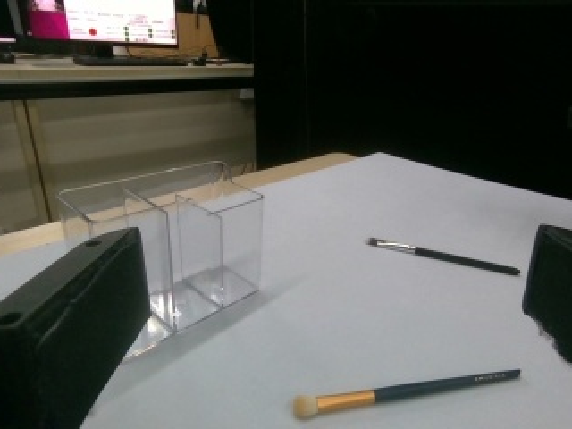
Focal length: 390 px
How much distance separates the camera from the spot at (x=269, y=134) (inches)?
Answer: Its depth is about 62.4 inches.
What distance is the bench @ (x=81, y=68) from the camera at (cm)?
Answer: The depth is 131.9 centimetres.
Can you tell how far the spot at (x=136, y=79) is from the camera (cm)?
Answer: The depth is 112.5 centimetres.
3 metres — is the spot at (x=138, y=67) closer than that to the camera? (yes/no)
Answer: yes
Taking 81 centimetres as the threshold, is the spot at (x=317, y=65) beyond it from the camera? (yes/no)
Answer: yes
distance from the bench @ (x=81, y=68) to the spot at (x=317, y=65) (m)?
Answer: roughly 0.878 metres
